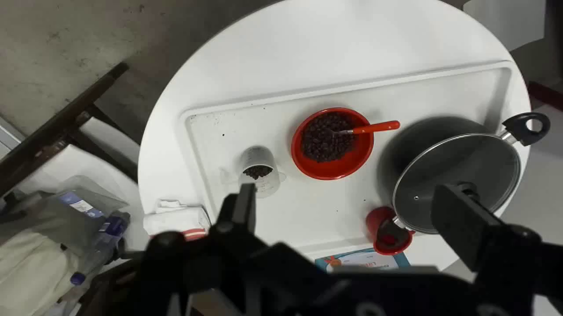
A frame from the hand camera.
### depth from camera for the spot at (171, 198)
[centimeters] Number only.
74.4

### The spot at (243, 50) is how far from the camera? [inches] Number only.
22.8

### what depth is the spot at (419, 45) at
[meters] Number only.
0.594

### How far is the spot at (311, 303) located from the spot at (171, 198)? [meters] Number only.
0.718

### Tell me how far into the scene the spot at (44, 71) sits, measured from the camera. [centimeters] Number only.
139.3

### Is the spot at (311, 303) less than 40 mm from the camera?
No

